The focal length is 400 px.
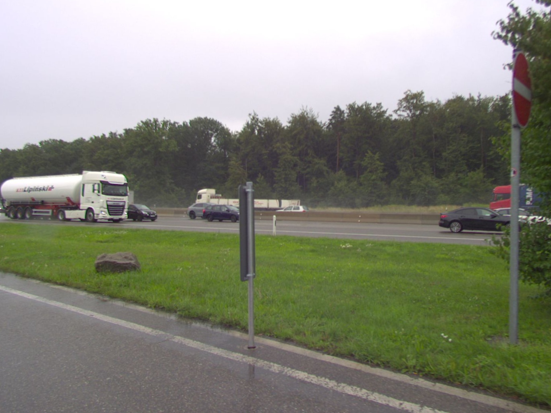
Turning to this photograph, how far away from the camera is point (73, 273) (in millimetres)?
8730

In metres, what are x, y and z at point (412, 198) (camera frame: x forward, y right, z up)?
(79.16, 27.27, 1.65)

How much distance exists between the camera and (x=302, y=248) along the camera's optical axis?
49.4 ft

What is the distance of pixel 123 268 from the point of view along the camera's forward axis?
8.42m

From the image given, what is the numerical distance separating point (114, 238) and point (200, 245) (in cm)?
629

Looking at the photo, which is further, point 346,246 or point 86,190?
point 86,190

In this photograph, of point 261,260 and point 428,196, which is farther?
point 428,196

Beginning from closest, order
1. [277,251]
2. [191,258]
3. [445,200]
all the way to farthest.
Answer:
[191,258]
[277,251]
[445,200]

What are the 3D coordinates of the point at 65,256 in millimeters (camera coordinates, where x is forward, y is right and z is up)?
(11626, -5969, -1393)

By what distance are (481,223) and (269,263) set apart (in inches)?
618

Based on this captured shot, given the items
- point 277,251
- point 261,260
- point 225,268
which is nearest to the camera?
point 225,268

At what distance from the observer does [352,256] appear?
13.3m

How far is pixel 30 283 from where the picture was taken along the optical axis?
867 centimetres

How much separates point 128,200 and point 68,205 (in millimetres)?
41882

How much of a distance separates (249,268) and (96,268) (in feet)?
12.2

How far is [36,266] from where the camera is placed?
10389mm

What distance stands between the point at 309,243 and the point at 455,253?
5.44m

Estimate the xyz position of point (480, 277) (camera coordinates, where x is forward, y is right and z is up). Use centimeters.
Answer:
(938, 484, -164)

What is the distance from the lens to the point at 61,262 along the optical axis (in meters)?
10.9

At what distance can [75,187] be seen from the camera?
3199 cm

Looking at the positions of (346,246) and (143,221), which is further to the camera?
(143,221)

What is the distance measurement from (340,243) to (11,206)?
3453 cm

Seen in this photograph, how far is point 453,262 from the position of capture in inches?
461
